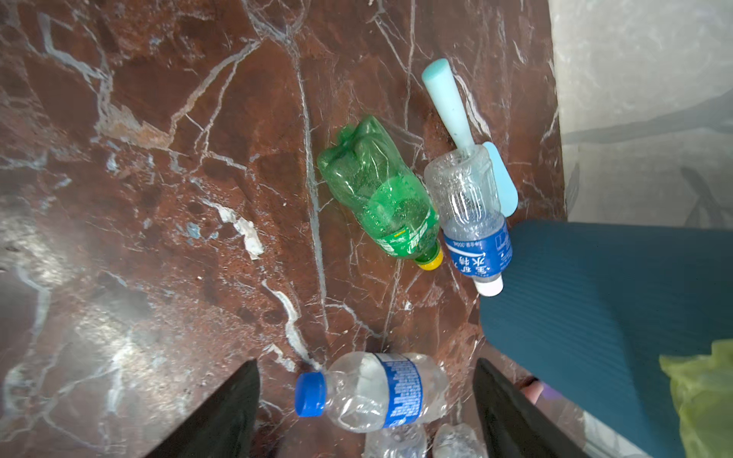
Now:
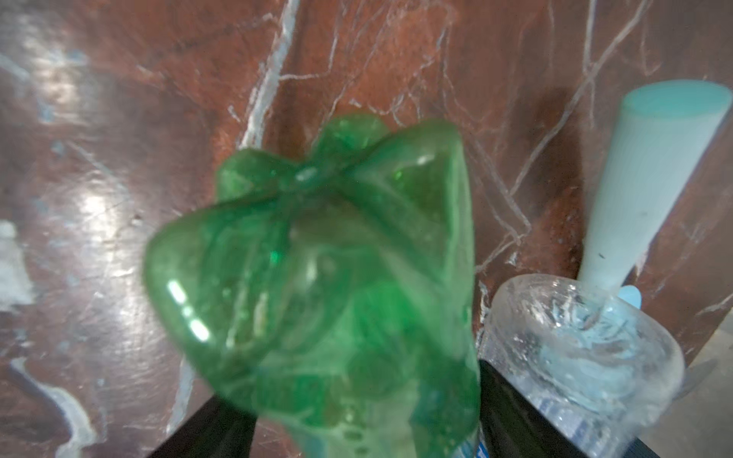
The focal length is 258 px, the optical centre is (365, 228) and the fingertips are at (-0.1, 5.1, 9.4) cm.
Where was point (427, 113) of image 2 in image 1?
[359, 117]
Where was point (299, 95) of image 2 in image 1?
[317, 134]
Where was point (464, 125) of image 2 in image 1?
[374, 114]
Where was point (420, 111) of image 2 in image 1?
[357, 118]
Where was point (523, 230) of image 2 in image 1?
[421, 142]
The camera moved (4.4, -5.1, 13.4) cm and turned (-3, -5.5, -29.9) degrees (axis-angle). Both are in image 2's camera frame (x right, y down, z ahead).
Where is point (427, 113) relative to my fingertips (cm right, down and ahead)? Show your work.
Same point in image 1: (359, 117)
Lens distortion: small, but non-square pixels can throw off triangulation
Depth by eye ≈ 9.0 cm
Right of the camera ≈ 2.2 cm
Down from the camera ≈ -3.8 cm
Offset = (right, down, depth) - fingertips = (2.2, -3.8, 9.0) - (-0.1, 5.1, 9.4) = (2.3, -8.9, -0.4) cm
Would the fingertips close on that exact spot? no
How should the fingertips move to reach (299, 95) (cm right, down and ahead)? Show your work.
Same point in image 1: (317, 134)
Lens distortion: small, but non-square pixels can throw off triangulation
Depth by eye ≈ 7.8 cm
Right of the camera ≈ -2.0 cm
Down from the camera ≈ -3.7 cm
Offset = (right, down, depth) - fingertips = (-2.0, -3.7, 7.8) - (-0.1, 5.1, 9.4) = (-1.9, -8.8, -1.6) cm
Would the fingertips close on that exact spot? no
